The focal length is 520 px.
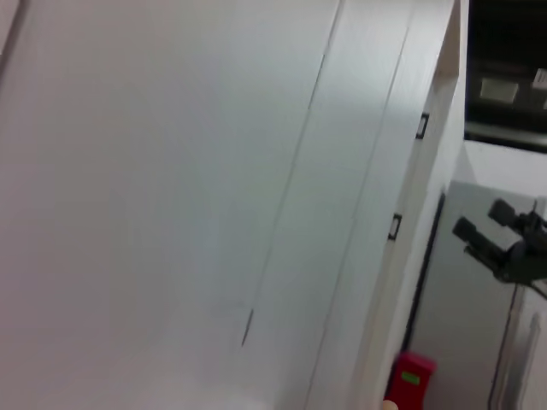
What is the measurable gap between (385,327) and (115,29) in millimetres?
2066

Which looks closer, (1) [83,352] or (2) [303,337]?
(1) [83,352]

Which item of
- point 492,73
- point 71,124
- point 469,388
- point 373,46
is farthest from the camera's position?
point 492,73

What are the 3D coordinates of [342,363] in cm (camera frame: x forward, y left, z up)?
(115.4, -16.4, -34.5)

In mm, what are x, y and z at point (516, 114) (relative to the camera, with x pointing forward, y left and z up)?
(4160, -1968, 739)

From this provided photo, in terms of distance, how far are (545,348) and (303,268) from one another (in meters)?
2.64

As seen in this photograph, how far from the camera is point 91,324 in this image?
1.064 feet

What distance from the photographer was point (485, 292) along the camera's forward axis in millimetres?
2892

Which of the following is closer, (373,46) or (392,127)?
(373,46)

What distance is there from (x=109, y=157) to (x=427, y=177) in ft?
6.99

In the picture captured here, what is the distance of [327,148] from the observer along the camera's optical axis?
67.4 centimetres

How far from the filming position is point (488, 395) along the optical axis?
2782 mm

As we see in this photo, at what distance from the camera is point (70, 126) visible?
0.27 metres

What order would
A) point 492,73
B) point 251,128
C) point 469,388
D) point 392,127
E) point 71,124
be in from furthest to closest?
1. point 492,73
2. point 469,388
3. point 392,127
4. point 251,128
5. point 71,124

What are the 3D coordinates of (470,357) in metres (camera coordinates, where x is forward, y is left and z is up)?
(2.846, -1.097, -0.815)

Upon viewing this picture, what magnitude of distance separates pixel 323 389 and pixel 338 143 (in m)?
0.56

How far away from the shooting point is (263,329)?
2.045 feet

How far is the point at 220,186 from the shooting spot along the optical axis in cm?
43.0

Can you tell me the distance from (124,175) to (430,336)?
2.92 meters

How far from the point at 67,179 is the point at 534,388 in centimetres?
310.0

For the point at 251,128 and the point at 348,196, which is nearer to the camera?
the point at 251,128

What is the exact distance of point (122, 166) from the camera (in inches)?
12.30

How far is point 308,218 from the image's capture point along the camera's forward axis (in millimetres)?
675
